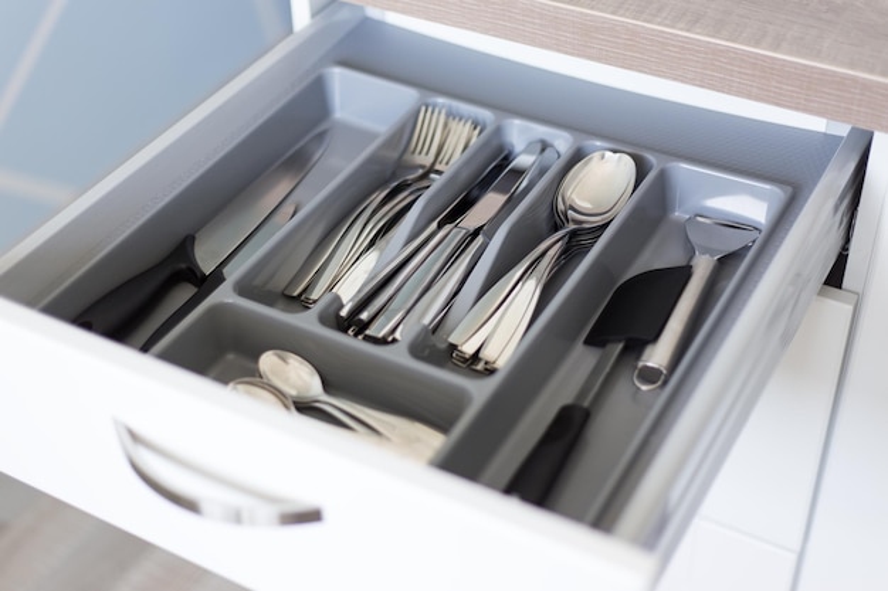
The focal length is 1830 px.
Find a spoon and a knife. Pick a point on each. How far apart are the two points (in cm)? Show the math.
Spoon: at (531, 275), depth ≈ 134.4 cm
Knife: at (204, 244), depth ≈ 138.6 cm
Gap in the image plane ≈ 24.6 cm
Depth gap = 138.6 - 134.4 = 4.2 cm
Straight-line distance = √(gap in the image plane² + depth gap²) = √(24.6² + 4.2²) = 25.0 cm
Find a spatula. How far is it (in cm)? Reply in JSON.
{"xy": [610, 333], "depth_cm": 129.9}
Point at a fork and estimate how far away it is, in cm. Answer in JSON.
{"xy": [375, 209], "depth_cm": 142.0}
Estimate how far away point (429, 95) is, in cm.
149.3
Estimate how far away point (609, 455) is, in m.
1.222
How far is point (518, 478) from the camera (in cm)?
120.0
